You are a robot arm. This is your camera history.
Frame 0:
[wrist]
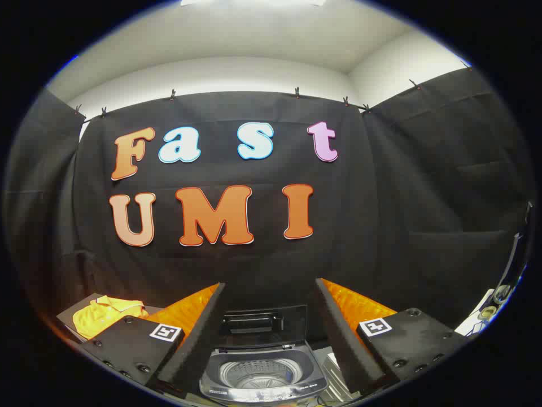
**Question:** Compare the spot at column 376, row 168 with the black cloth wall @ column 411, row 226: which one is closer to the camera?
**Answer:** the black cloth wall @ column 411, row 226

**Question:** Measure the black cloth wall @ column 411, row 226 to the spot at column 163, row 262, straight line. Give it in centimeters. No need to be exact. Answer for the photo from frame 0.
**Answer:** approx. 140 cm

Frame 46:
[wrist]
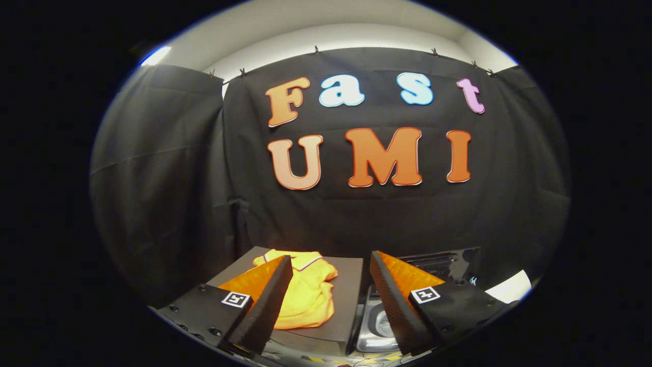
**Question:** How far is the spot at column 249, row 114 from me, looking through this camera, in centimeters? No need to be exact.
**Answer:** approx. 89 cm

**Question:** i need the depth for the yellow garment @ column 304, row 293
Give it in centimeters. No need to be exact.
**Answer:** approx. 29 cm

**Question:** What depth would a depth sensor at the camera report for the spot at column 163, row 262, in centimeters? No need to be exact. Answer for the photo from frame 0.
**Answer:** approx. 82 cm

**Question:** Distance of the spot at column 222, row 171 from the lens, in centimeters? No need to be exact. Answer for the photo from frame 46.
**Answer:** approx. 88 cm

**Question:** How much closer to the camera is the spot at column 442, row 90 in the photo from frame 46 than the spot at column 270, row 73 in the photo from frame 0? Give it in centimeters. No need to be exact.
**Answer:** 47 cm

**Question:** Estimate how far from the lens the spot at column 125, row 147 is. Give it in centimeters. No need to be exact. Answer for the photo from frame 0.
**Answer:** approx. 80 cm

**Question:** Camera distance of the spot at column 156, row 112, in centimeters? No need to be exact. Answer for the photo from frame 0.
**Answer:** approx. 85 cm

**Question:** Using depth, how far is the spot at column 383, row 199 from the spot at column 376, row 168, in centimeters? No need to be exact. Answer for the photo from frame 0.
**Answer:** approx. 24 cm

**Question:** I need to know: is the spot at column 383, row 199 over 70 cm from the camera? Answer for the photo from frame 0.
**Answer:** yes

